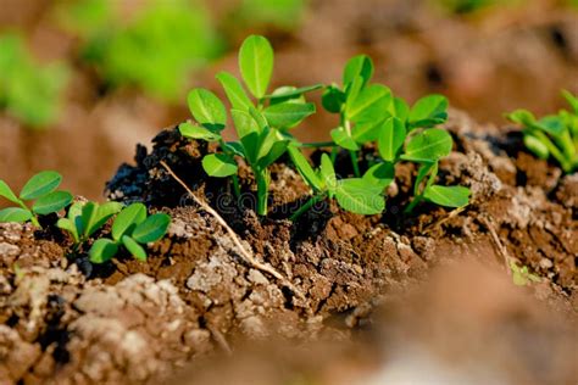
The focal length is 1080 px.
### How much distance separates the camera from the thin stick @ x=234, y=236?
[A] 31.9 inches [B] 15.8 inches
[B]

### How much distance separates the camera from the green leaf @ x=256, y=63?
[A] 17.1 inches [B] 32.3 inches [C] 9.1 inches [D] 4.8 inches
[A]

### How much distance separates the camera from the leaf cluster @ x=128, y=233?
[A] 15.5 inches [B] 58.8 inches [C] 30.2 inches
[A]

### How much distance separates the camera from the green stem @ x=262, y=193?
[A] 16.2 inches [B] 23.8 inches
[A]

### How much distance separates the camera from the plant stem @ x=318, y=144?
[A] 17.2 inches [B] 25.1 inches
[A]

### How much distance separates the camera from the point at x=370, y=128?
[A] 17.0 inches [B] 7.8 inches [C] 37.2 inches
[A]

